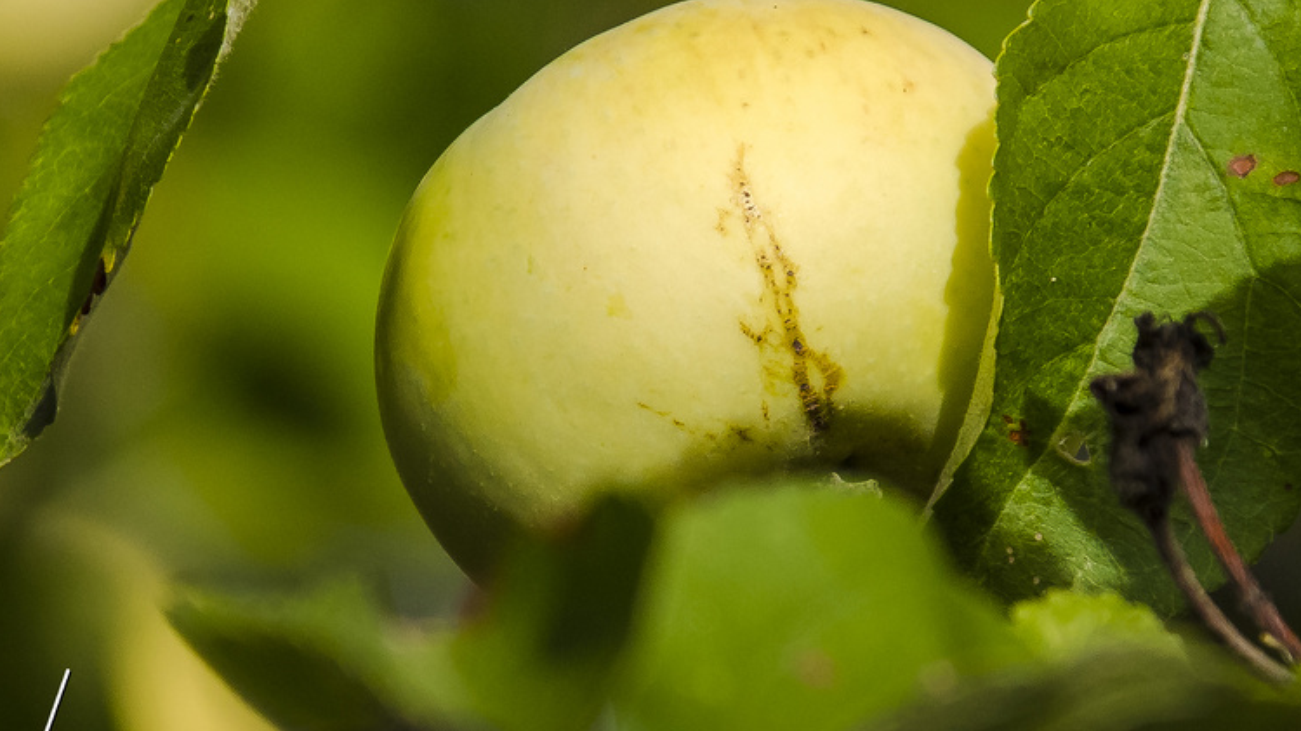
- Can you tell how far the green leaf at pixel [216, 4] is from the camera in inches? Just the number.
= 9.0
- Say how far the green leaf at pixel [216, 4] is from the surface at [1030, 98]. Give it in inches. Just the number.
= 2.7
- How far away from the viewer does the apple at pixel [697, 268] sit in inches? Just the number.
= 9.6
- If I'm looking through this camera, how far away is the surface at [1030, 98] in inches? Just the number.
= 9.8
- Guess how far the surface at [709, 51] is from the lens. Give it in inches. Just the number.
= 10.0
